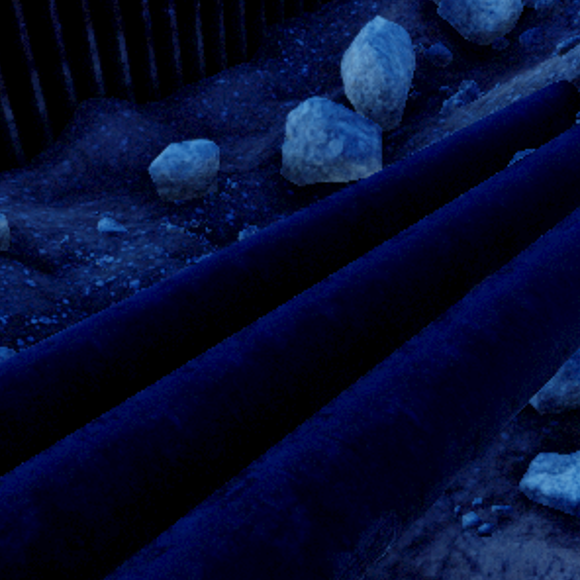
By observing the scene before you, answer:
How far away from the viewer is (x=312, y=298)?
3744 millimetres

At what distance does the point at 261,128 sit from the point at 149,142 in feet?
5.95

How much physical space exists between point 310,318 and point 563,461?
198cm

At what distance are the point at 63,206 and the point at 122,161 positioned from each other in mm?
1227

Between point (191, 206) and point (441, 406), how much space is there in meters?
5.52

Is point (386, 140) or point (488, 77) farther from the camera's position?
point (488, 77)

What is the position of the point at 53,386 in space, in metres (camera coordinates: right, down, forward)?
(-1.25, 0.51, 3.16)

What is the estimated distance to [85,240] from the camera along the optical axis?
6.94 m

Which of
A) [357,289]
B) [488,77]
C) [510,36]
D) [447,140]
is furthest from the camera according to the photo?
[510,36]

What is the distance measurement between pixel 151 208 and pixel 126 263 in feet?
5.05

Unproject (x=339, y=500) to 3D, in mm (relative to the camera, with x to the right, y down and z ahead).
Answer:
(193, 834, 2392)

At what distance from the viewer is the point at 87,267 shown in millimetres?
6468

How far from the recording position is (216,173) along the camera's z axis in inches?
322

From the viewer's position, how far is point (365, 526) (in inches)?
94.9

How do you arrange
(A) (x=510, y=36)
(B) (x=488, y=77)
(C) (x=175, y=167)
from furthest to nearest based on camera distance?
1. (A) (x=510, y=36)
2. (B) (x=488, y=77)
3. (C) (x=175, y=167)

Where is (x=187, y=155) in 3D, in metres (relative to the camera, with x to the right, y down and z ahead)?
(-1.29, -1.54, 7.92)

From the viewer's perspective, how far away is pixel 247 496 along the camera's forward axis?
233cm

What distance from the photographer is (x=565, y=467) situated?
4068 millimetres

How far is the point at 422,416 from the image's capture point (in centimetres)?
284

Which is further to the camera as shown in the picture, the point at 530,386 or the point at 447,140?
the point at 447,140

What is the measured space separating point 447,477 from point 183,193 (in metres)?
5.91

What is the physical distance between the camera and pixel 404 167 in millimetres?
5733
